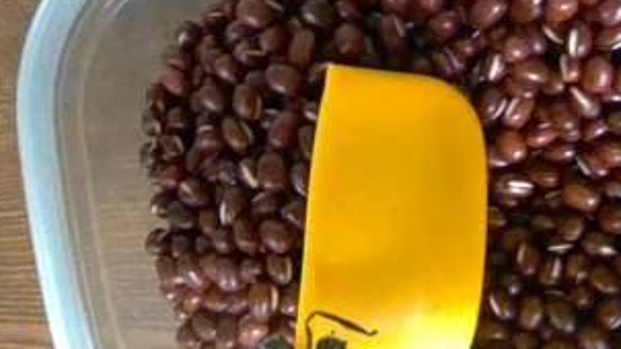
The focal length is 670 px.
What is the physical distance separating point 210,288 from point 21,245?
0.360 ft

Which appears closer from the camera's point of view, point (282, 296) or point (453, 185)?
point (453, 185)

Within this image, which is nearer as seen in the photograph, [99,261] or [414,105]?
[414,105]

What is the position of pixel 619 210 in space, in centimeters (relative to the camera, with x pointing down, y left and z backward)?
(0.7, -6.0, -12.9)

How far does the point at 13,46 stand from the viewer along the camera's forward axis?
0.22 metres

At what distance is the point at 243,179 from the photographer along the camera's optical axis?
142 millimetres

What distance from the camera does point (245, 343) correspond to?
148 mm

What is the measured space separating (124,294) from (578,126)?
0.15m

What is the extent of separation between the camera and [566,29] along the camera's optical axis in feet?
0.41

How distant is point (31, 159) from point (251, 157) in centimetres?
4.4

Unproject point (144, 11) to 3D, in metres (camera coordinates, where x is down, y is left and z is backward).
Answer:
(-0.037, 0.037, -0.148)

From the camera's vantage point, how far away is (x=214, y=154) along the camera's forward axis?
145mm

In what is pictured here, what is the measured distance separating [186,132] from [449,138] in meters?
0.06

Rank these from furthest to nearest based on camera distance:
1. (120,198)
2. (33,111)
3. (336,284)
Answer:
(120,198)
(33,111)
(336,284)

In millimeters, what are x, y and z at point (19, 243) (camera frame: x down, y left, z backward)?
(23, 99, -228)

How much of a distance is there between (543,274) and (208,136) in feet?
0.25

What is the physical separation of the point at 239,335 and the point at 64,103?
62 mm

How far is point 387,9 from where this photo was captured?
136mm

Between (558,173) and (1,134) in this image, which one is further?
(1,134)

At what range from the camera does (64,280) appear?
134 mm

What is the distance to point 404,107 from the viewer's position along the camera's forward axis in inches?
4.69

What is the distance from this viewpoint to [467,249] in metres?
0.12

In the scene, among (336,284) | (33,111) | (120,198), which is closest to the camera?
(336,284)
